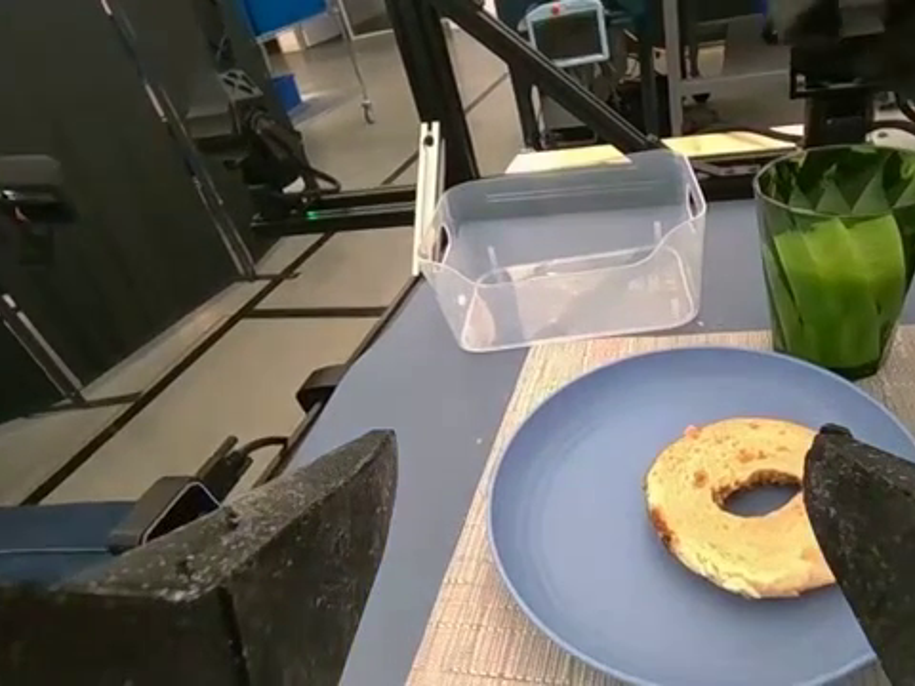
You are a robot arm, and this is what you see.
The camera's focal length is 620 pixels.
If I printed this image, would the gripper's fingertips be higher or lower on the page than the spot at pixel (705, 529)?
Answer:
In the image, the gripper's fingertips appear higher than the spot at pixel (705, 529).
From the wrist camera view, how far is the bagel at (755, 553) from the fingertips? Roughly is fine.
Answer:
It's 17 centimeters.
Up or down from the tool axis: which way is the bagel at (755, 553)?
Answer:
Go down.
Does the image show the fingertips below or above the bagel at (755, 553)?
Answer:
In the image, the fingertips are above the bagel at (755, 553).
